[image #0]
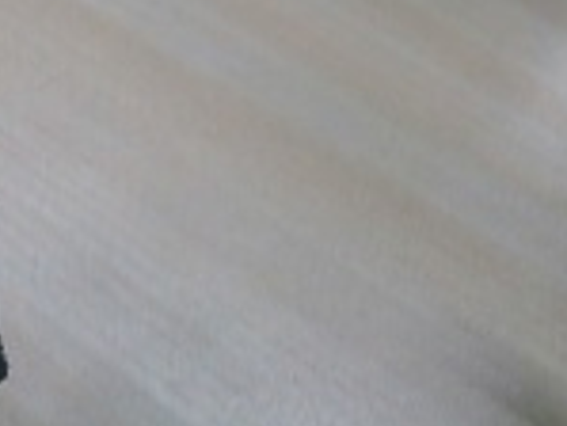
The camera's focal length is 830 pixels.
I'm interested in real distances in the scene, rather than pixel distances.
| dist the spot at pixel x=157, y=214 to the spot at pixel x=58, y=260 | 1.7 centimeters. |
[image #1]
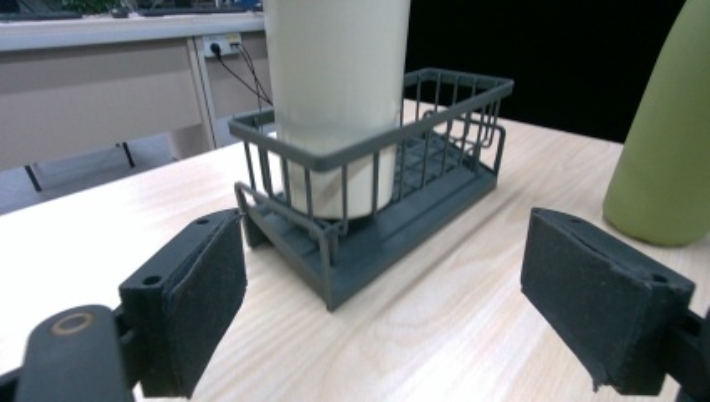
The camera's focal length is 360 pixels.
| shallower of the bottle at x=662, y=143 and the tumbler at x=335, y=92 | The tumbler. |
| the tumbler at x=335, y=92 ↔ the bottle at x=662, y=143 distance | 23.3 centimeters. |
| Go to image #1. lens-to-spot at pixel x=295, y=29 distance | 17.9 centimeters. |
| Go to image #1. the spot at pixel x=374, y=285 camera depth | 24.7 centimeters. |
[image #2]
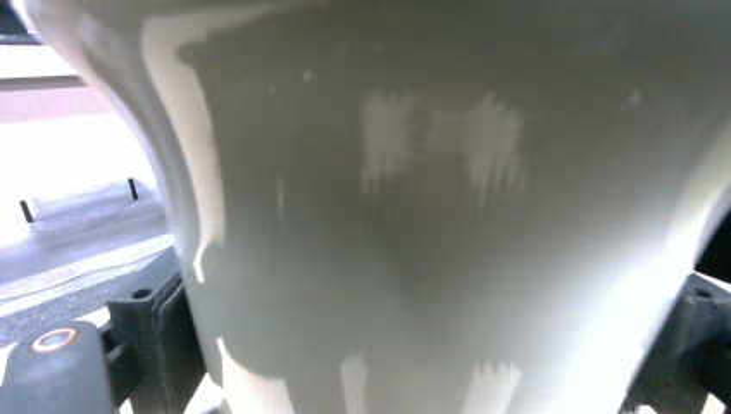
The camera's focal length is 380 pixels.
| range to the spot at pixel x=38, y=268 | 139.6 centimeters. |
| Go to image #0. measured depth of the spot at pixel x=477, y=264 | 12.9 centimeters. |
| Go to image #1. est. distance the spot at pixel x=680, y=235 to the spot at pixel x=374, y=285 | 23.4 centimeters. |
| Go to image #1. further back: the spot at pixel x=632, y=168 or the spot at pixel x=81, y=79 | The spot at pixel x=81, y=79. |
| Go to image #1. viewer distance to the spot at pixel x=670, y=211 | 26.3 centimeters. |
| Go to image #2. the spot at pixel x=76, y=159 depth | 120.0 centimeters. |
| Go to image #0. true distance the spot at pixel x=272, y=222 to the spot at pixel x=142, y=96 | 3.4 centimeters. |
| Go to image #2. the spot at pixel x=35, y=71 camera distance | 104.0 centimeters. |
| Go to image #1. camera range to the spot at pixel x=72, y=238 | 29.6 centimeters. |
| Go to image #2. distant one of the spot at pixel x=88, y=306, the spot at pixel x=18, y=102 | The spot at pixel x=88, y=306. |
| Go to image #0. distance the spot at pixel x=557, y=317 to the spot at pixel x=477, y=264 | 1.4 centimeters. |
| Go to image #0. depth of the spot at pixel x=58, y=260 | 12.6 centimeters. |
